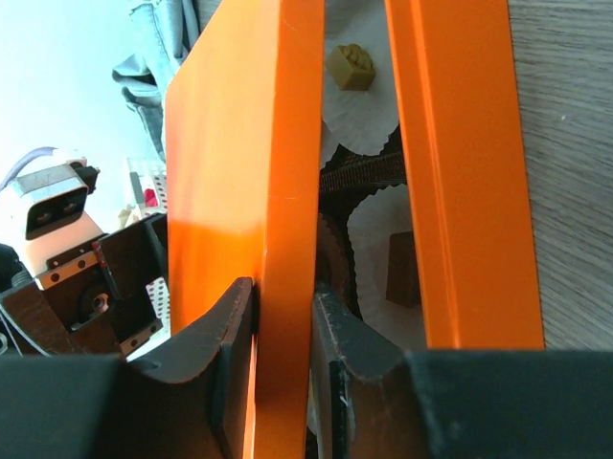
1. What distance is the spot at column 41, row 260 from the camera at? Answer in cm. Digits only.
27.0
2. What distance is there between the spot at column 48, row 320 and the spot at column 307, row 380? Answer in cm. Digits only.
20.6
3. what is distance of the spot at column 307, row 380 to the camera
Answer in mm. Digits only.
122
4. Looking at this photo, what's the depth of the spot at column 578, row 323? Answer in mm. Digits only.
157
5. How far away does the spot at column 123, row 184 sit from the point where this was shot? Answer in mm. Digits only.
781
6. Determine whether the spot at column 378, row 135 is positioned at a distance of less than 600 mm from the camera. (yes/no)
yes
